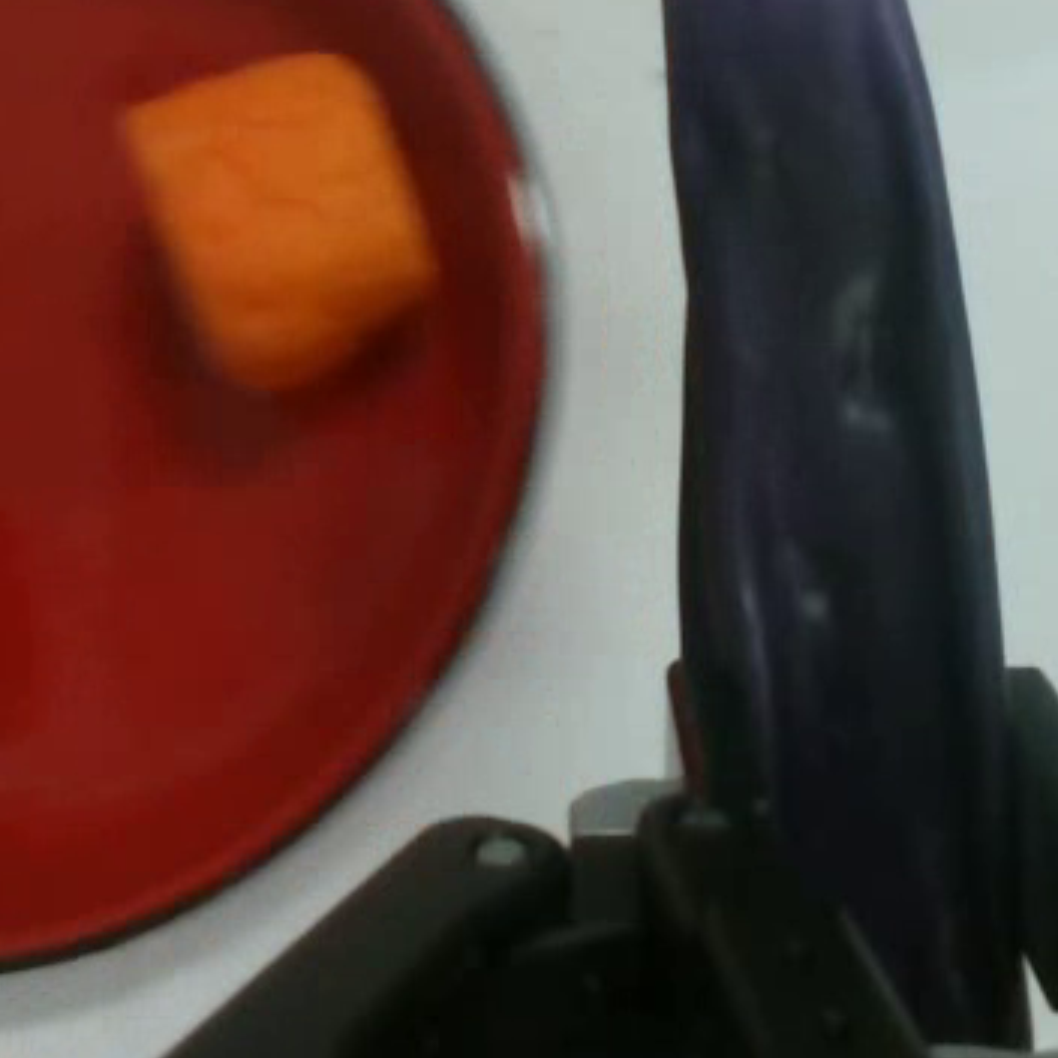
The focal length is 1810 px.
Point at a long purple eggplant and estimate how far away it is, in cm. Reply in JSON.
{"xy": [837, 527], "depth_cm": 16.8}
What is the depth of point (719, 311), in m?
0.172
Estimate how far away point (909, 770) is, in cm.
16.6
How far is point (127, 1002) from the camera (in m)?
0.382
